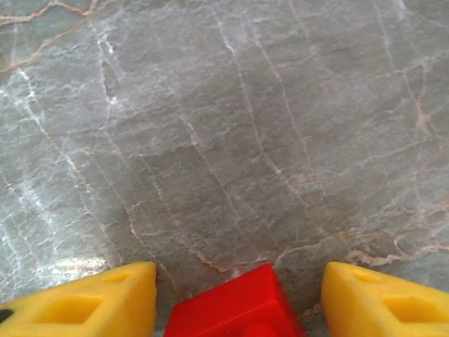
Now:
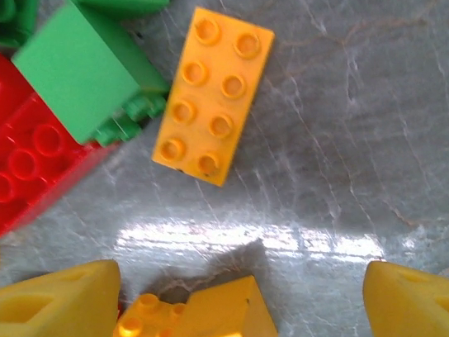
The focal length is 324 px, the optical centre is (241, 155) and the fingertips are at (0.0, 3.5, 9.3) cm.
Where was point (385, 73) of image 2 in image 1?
[153, 55]
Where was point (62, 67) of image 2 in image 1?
out of view
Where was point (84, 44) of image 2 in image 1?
out of view
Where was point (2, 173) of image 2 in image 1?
out of view
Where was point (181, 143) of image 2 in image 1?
out of view
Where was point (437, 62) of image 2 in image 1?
[221, 36]
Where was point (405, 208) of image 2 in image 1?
[211, 249]
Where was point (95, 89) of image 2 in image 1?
out of view
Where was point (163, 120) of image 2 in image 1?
out of view
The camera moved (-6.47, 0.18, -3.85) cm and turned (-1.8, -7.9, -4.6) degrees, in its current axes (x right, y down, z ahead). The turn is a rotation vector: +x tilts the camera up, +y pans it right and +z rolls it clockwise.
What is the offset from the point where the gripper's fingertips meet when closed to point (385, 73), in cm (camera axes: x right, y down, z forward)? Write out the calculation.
In image 1: (153, 55)
Lens distortion: small
Corrected for the turn = (153, 55) rotated by (1.8, 7.9, 4.6) degrees = (207, 42)
Shift in x = 207 − 385 = -178 px
Pixels from centre = 207 − 241 = -34 px
Depth = (focal length × move right − pixels from centre × move ahead) ÷ shift = (324 × (-6.47) − (-34) × (-3.85)) ÷ (-178) = (-2096.28 − 130.9) ÷ (-178) = -2227.18 ÷ (-178) = 12.5 cm
Right of the camera = (x − centre x) × depth ÷ focal length = (385 − 241) × 12.5 ÷ 324 = 5.6 cm
Down from the camera = (y − centre y) × depth ÷ focal length = (73 − 155) × 12.5 ÷ 324 = -3.2 cm
Offset = (right, down, depth) − fingertips = (5.6, -3.2, 12.5) − (0.0, 3.5, 9.3) = (5.6, -6.7, 3.2) cm
Between the fingers? no
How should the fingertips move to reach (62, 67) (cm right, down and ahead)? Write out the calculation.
In image 1: out of view, so can't triangulate
Depth by eye ≈ 11.1 cm
Right of the camera = (x − centre x) × depth ÷ focal length = (62 − 241) × 11.1 ÷ 324 = -6.1 cm
Down from the camera = (y − centre y) × depth ÷ focal length = (67 − 155) × 11.1 ÷ 324 = -3.0 cm
Offset = (right, down, depth) − fingertips = (-6.1, -3.0, 11.1) − (0.0, 3.5, 9.3) = (-6.1, -6.5, 1.8) cm
Between the fingers? no
